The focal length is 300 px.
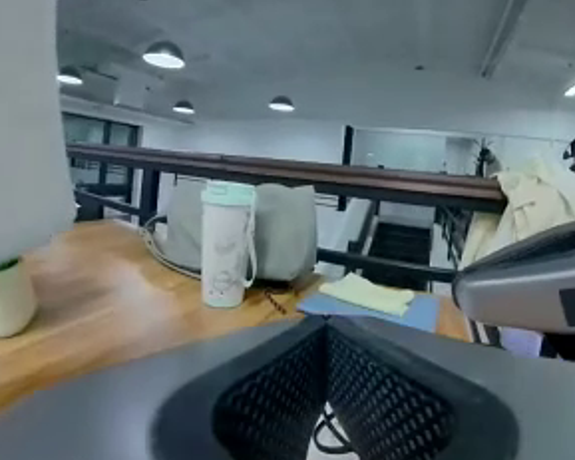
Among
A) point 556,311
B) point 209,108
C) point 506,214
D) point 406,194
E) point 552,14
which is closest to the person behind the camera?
point 556,311

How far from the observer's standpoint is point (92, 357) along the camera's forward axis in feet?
0.996

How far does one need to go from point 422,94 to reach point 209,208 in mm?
5035

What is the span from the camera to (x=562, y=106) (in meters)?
3.484

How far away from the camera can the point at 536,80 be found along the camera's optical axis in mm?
3522

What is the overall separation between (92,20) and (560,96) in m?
7.570

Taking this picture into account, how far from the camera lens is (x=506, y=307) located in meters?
0.114

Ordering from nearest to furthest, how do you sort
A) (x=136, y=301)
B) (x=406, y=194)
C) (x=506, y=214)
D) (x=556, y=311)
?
(x=556, y=311), (x=136, y=301), (x=506, y=214), (x=406, y=194)

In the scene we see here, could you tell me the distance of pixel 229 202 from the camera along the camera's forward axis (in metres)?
0.422

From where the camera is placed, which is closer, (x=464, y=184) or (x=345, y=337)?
(x=345, y=337)

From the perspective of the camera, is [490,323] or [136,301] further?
[136,301]

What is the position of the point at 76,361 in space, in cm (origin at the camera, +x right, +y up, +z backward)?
(-22.3, -14.6, -28.9)

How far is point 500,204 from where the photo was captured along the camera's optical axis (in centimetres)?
54.0

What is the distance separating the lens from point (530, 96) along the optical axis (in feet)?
11.990

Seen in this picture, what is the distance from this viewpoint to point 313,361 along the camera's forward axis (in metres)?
0.106

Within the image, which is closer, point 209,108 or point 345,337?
point 345,337

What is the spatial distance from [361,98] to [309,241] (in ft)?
16.159

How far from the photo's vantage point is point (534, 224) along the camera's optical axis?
0.450 meters

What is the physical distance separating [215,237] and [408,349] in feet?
1.254

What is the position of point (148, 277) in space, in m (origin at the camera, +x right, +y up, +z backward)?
(-0.251, -0.091, -0.539)

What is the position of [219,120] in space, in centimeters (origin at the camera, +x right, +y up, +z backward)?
(-145.2, 222.7, -594.2)

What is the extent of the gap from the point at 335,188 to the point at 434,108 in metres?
4.674

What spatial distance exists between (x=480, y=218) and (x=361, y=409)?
0.675 metres
